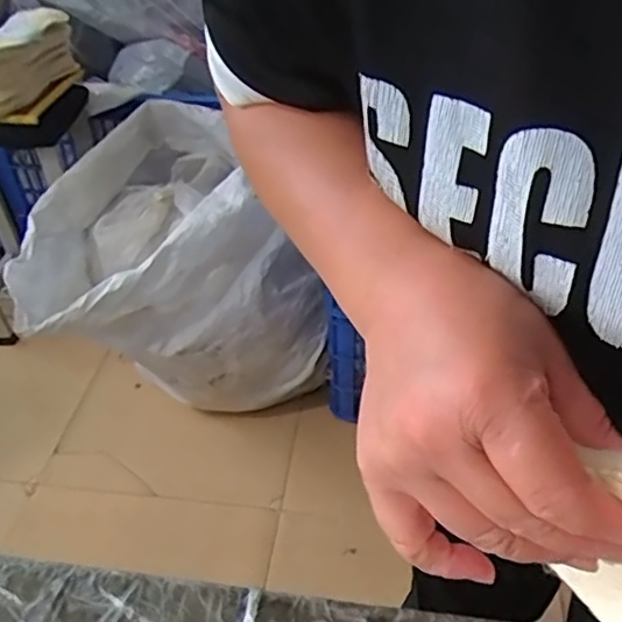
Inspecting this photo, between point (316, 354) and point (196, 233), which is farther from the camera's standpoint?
point (316, 354)

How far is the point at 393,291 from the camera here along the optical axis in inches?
10.20

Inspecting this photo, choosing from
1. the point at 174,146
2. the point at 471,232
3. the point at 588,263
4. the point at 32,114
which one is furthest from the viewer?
the point at 174,146

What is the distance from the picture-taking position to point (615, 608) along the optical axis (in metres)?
0.266

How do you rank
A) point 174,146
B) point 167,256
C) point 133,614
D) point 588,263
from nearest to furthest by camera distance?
1. point 588,263
2. point 133,614
3. point 167,256
4. point 174,146

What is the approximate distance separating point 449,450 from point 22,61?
1.277 m

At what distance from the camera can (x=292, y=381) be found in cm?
135.8

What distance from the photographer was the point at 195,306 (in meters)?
1.183

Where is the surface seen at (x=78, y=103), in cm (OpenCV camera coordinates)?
(-49.1, -43.8, 141.7)

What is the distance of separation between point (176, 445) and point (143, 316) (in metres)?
0.356

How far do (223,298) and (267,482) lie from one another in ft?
1.274

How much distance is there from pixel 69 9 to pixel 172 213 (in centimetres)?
58.6

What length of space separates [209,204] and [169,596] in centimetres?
94.2

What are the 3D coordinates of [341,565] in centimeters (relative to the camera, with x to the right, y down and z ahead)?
(5.5, 45.8, 117.5)

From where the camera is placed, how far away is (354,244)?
11.27 inches

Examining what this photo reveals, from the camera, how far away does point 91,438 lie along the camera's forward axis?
4.457 ft

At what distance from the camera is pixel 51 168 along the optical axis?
142.9 centimetres

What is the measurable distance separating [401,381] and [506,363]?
1.55 inches

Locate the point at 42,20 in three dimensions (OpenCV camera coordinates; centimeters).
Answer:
(-51.6, -55.7, 129.5)

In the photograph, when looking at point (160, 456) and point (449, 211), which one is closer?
point (449, 211)

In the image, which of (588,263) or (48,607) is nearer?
(588,263)

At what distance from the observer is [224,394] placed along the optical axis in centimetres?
131.2

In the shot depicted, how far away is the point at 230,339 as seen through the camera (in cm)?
122.1
